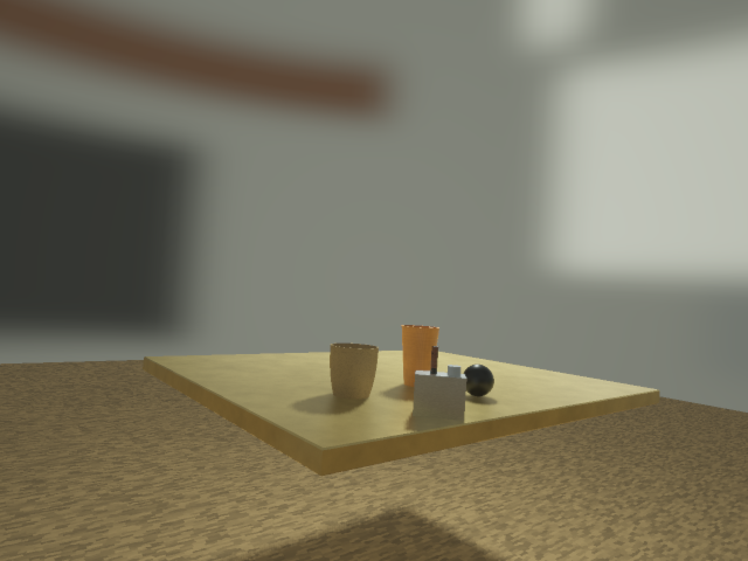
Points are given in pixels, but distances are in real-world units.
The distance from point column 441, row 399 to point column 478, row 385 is 17.8 cm.
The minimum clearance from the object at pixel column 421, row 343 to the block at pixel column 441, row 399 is 18.5 cm.
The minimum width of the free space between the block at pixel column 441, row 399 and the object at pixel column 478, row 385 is 12.9 cm.
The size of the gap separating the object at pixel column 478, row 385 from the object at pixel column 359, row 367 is 16.4 cm.
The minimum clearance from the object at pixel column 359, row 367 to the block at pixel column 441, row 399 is 8.3 cm.
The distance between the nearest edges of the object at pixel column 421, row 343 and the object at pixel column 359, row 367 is 11.0 cm.
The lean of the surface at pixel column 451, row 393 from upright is 0 degrees.
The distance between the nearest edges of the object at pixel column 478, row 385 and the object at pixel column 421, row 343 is 6.8 cm.
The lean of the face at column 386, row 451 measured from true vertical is 0 degrees.
